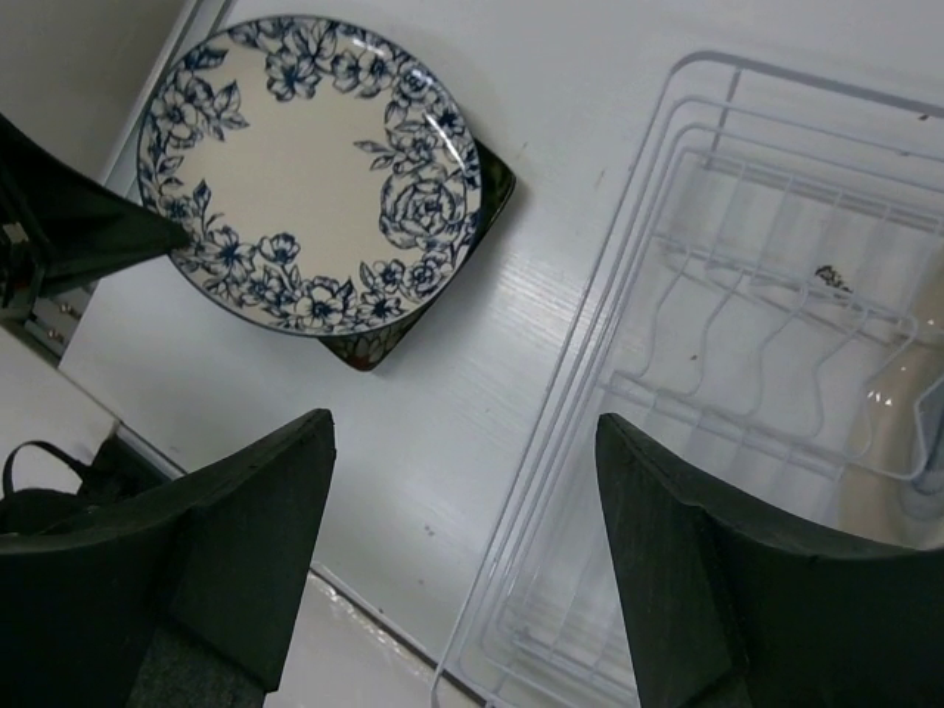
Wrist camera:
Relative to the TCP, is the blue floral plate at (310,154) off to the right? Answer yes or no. No.
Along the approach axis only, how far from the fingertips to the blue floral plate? 26.7 cm.
